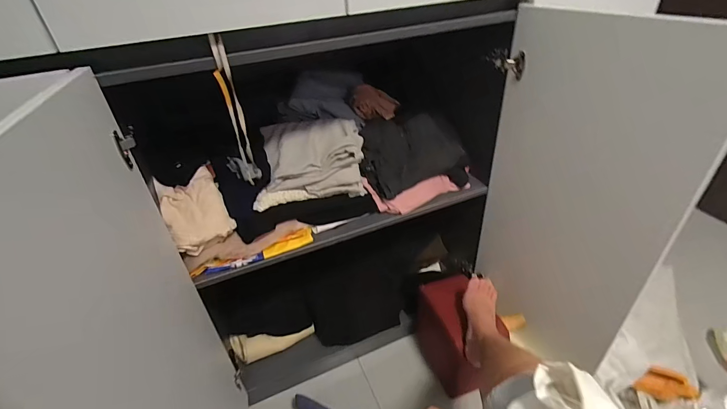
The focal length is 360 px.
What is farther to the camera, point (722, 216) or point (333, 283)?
point (722, 216)

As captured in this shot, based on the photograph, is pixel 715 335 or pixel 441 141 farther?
pixel 715 335

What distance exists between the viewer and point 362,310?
124.4 centimetres

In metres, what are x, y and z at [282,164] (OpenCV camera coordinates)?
(-0.188, -0.091, 0.834)

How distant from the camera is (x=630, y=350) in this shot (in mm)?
1002

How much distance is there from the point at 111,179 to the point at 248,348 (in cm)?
67.1

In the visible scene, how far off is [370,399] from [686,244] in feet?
6.36

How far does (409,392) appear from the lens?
1106 mm

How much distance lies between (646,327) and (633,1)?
0.99 metres

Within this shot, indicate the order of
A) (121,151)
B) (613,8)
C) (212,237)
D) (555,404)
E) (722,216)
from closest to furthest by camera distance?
(555,404) → (121,151) → (212,237) → (613,8) → (722,216)

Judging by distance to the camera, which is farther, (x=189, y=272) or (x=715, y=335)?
(x=715, y=335)

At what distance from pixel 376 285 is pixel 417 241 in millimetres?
237

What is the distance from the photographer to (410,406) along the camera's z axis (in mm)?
1072

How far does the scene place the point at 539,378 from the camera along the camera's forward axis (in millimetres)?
444

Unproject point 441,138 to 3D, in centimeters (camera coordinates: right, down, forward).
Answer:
(22.4, -18.8, 103.1)

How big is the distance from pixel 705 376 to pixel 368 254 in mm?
1344

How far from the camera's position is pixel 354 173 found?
2.840 ft

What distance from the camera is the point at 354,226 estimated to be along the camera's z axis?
94.3cm

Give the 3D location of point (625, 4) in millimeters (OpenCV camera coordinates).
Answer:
(669, -511, 922)

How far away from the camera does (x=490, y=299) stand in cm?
97.6

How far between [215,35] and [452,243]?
103.5 cm

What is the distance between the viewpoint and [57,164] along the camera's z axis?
1.492 ft

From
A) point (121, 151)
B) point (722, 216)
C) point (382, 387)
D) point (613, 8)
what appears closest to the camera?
point (121, 151)
